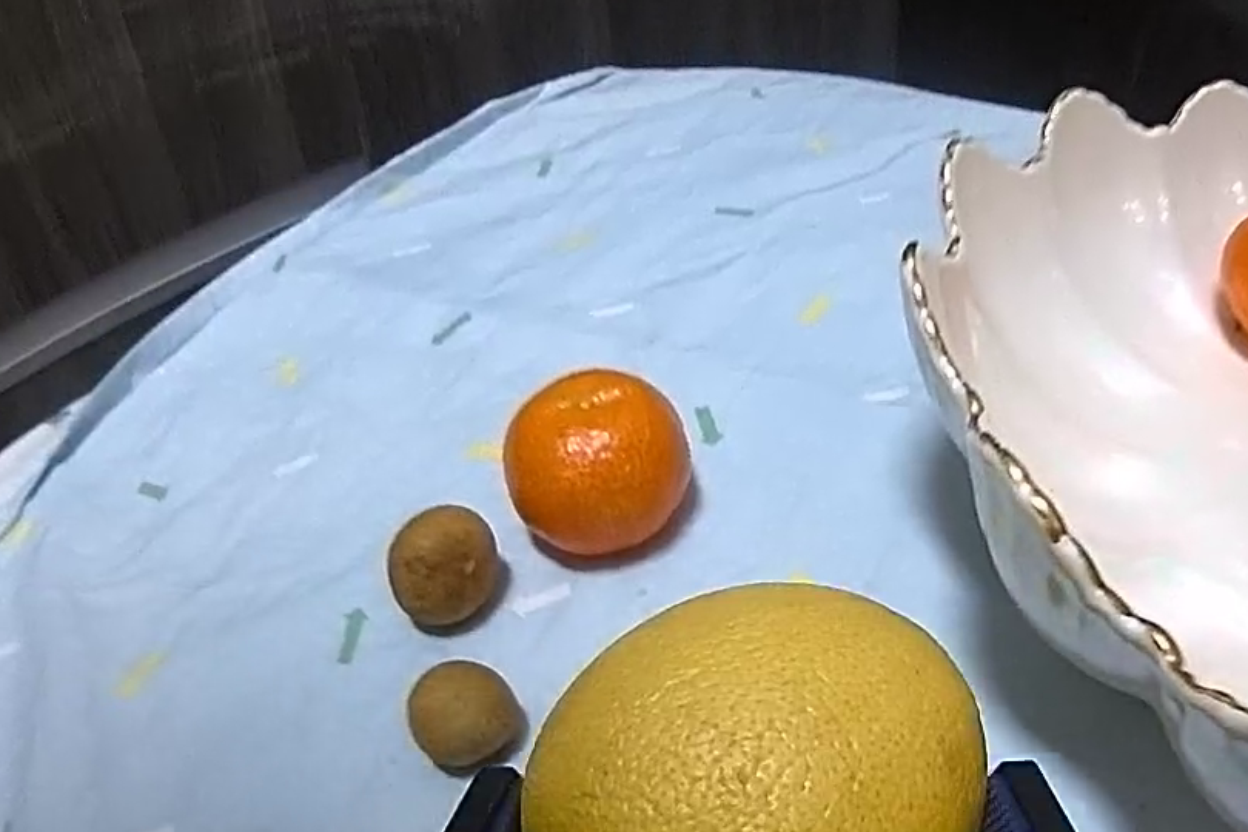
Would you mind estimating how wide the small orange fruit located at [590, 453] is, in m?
0.043m wide.
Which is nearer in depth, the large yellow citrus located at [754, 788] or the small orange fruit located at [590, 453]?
Pretty sure it's the large yellow citrus.
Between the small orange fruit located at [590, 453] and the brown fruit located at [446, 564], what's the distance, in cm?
Best guess: 4.1cm.
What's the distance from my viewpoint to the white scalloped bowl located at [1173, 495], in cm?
Maybe 22.3cm.
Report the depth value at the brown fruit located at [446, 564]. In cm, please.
The depth is 20.4cm.
